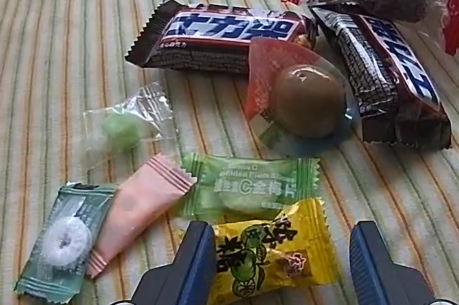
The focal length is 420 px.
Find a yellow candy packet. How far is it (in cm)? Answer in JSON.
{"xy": [284, 251], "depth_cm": 11.8}
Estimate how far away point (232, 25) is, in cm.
16.9
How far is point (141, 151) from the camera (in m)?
0.152
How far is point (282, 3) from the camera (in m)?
0.209
